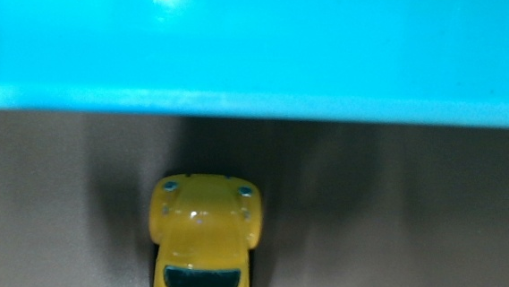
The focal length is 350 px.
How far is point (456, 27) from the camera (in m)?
0.16
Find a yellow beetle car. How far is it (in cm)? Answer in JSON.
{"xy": [206, 217], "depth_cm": 13.9}
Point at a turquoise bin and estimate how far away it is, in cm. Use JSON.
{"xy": [333, 43], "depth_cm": 15.4}
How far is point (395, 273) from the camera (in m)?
0.17
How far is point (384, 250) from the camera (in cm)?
16.9
